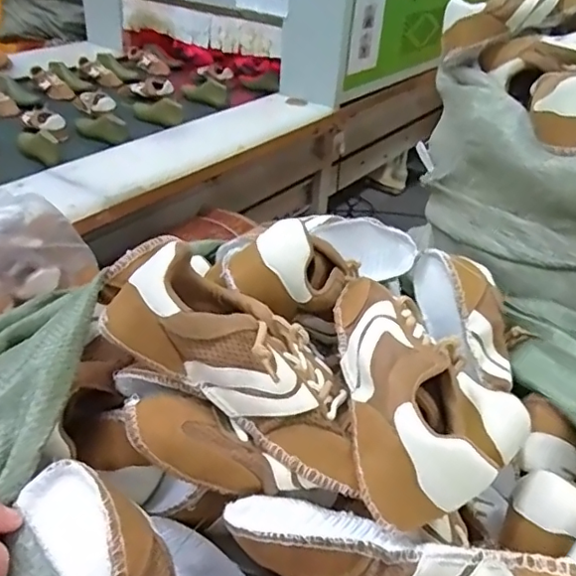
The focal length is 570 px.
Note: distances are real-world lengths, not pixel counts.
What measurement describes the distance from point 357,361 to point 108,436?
180mm

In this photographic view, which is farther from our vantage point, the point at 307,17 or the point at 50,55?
the point at 50,55

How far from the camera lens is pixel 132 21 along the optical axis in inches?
94.32

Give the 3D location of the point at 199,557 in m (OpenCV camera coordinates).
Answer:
(-0.061, 0.184, 0.389)

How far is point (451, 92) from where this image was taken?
78.1 centimetres

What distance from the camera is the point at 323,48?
1954 millimetres

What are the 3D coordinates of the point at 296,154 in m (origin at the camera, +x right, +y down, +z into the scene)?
(0.034, -0.536, 2.290)

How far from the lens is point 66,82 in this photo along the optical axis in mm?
2020

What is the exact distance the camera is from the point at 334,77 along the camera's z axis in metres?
1.976

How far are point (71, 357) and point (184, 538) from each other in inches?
5.73

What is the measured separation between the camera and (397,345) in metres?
0.397

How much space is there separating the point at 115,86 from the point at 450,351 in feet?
6.643

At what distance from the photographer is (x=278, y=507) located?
1.215 ft

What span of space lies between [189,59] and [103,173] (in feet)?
4.037

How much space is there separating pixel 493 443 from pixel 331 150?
2.150 metres

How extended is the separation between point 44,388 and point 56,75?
6.407 feet

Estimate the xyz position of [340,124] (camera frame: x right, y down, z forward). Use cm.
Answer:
(21.8, -68.4, 238.8)

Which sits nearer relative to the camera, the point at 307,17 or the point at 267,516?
the point at 267,516

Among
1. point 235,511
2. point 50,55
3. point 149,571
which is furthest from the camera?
point 50,55

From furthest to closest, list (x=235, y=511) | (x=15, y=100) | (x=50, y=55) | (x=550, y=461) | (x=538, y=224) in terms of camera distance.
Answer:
(x=50, y=55), (x=15, y=100), (x=538, y=224), (x=550, y=461), (x=235, y=511)

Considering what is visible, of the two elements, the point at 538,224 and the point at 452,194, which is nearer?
the point at 538,224

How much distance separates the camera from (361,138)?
2.805 metres

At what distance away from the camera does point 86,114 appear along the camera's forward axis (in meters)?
1.814
